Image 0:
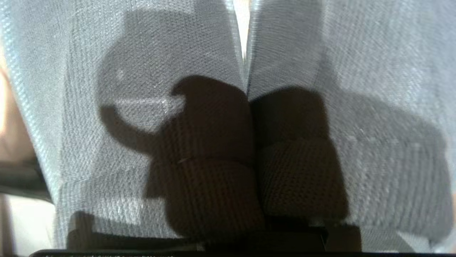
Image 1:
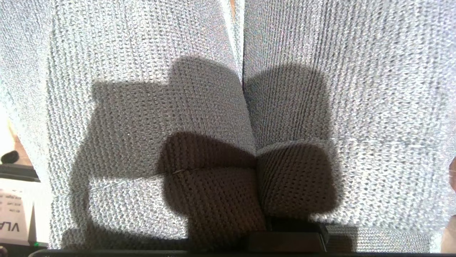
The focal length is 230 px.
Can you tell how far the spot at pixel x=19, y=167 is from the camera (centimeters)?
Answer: 37.0 cm
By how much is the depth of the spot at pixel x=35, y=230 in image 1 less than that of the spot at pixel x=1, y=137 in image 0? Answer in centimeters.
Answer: 17.2 cm
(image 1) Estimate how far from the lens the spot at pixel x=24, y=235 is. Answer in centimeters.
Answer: 33.7 cm
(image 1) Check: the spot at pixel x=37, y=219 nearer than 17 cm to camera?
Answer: no
